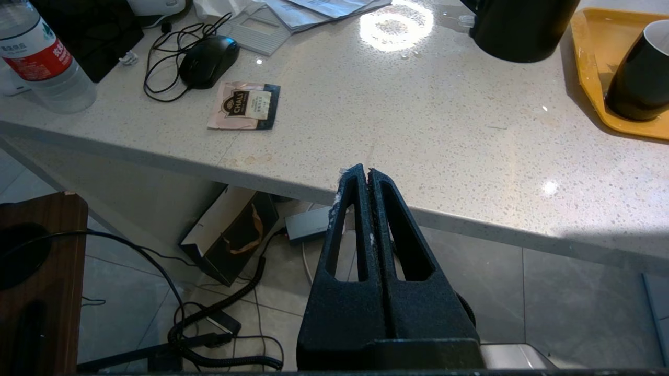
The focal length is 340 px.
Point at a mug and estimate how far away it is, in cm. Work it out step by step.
Location: (637, 95)
Edge pixels: (637, 40), (637, 120)
Size in pixels = 120 - 40 = 80 px
Real size ≈ 10.2 cm
Distance from the camera = focal length × real size / size in pixels = 340 × 10.2 / 80 = 43.3 cm
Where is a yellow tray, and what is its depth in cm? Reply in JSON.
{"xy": [607, 29], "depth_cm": 57.3}
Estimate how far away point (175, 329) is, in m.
1.097
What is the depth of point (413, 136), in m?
0.448
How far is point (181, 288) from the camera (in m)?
1.162
